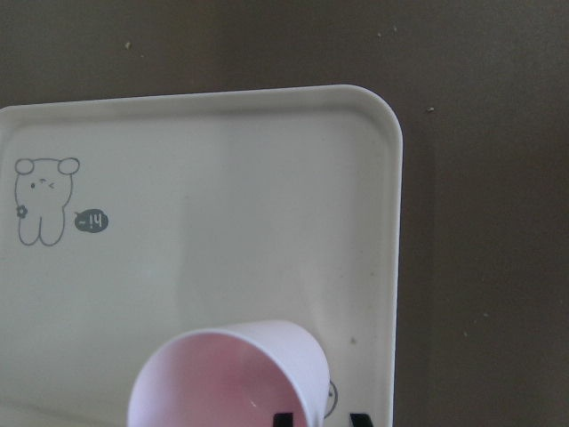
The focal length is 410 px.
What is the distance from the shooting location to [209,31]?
26.7 centimetres

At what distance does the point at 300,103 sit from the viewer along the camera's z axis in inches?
9.41

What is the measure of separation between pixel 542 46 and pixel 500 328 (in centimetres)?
14.4

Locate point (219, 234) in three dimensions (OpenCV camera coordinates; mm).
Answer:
(-41, 14, 252)

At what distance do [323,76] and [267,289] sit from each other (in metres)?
0.13

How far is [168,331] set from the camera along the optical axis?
256 mm

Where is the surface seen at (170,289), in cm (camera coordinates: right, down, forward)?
(-7.2, 4.9, 25.8)

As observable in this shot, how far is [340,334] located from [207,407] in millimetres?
78

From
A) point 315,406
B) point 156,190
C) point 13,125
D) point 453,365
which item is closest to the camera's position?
point 315,406

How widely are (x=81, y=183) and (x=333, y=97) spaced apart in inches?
7.21

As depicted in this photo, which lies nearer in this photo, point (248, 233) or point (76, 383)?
point (248, 233)

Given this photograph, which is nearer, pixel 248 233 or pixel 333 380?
pixel 333 380

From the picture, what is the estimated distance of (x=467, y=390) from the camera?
8.11 inches

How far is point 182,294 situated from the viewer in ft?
0.84

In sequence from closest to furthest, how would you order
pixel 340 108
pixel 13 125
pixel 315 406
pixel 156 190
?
pixel 315 406
pixel 340 108
pixel 156 190
pixel 13 125

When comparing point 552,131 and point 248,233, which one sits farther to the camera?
point 248,233

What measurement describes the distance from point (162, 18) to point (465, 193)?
224 mm

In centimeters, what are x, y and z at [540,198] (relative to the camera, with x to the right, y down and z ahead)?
(12.6, -0.7, 20.3)

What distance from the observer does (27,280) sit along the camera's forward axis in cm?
29.3

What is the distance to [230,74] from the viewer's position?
260 mm

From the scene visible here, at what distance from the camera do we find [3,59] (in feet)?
1.05

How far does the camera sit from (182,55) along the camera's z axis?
0.27m

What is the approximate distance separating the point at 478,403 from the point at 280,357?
0.10m
